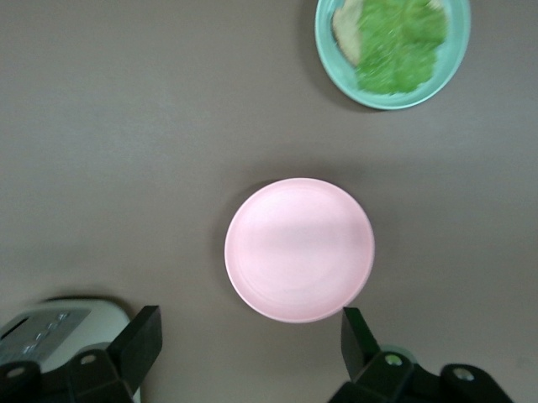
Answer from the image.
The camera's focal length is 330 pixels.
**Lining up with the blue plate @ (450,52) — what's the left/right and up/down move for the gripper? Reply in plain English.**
Move 9.6 inches right and 9.4 inches up to align with the blue plate @ (450,52).

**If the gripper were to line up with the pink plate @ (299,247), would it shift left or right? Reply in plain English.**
It's right for the pink plate @ (299,247).

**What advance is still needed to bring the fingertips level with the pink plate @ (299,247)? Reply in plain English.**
About 11.3 inches.

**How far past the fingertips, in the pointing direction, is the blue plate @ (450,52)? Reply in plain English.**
11.0 inches in the pointing direction.

